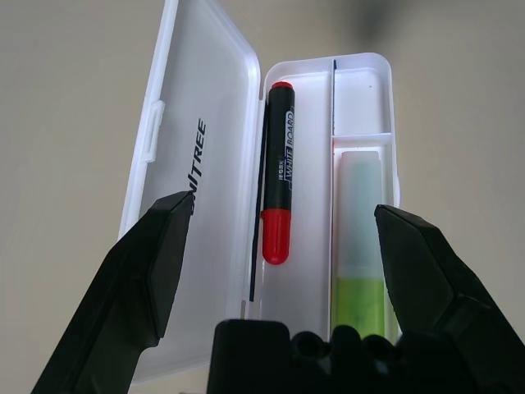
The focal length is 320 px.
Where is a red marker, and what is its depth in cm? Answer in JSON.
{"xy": [279, 185], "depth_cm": 20.4}
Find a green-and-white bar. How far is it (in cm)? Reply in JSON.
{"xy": [360, 238], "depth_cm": 18.8}
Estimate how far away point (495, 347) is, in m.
0.066
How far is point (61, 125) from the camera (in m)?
0.295
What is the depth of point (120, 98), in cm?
28.6
